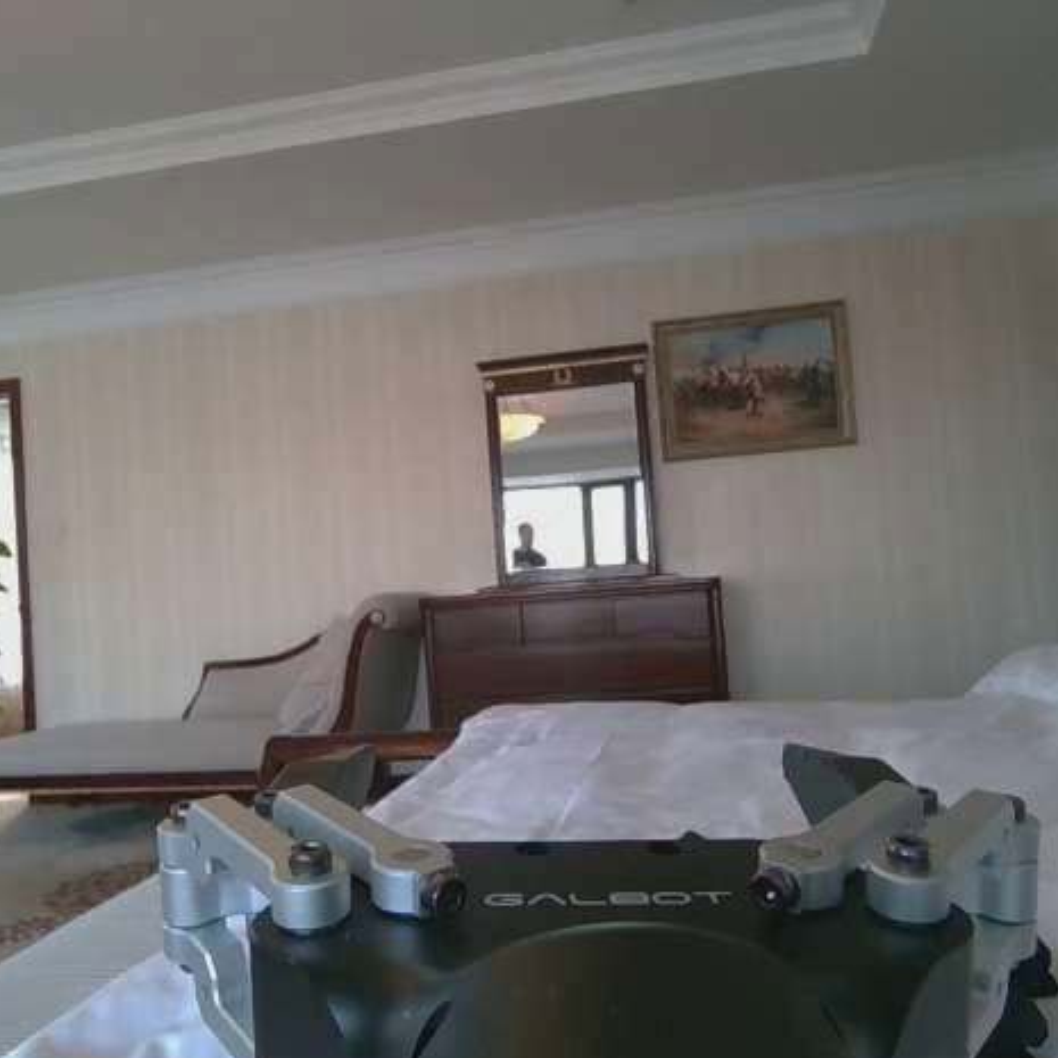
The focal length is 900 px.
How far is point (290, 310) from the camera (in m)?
4.056
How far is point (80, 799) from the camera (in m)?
3.968
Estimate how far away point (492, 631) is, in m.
3.401
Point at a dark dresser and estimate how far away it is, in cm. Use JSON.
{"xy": [647, 635], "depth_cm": 330.7}
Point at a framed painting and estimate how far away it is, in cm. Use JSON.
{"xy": [751, 381], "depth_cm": 370.4}
